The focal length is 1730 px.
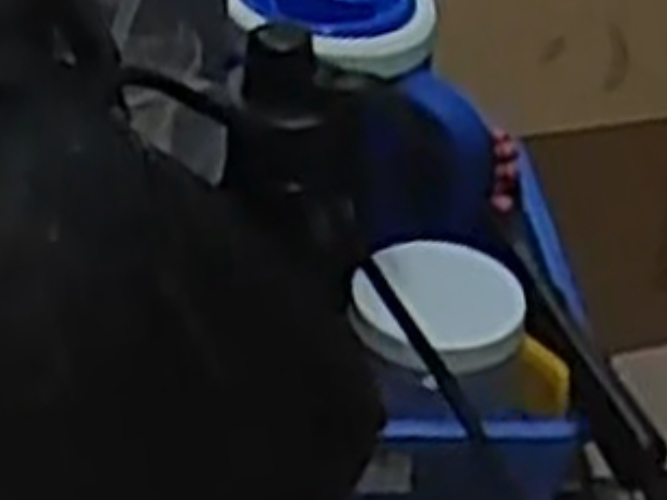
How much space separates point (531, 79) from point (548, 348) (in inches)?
19.23

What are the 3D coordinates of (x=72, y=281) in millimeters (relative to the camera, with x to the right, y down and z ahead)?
(-76, 9, 502)

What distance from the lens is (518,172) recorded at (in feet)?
3.74

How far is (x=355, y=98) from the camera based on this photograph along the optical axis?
937mm

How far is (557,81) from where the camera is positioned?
141.0 cm

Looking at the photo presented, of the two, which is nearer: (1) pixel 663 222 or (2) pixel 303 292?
(2) pixel 303 292

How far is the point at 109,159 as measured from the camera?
20.00 inches

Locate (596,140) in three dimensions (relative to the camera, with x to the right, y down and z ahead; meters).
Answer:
(0.214, -0.090, 1.437)

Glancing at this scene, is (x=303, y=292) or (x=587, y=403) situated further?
(x=587, y=403)

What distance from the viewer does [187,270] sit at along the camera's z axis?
20.20 inches

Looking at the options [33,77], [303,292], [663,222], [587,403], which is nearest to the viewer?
[33,77]

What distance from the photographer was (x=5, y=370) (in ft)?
1.65

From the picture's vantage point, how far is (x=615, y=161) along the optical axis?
4.769ft

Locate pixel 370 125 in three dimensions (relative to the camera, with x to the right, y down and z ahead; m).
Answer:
(0.020, -0.068, 0.946)

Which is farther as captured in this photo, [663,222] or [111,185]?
[663,222]

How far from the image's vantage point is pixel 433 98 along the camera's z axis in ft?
3.31

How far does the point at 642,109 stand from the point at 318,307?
0.94 meters

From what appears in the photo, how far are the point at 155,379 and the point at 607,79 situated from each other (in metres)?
0.97

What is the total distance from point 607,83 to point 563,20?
0.07 metres

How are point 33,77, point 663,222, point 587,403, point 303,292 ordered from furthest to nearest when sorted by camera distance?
point 663,222 > point 587,403 > point 303,292 > point 33,77

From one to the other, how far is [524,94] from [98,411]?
912 millimetres

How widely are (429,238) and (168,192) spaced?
504 millimetres

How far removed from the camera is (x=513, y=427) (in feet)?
3.11
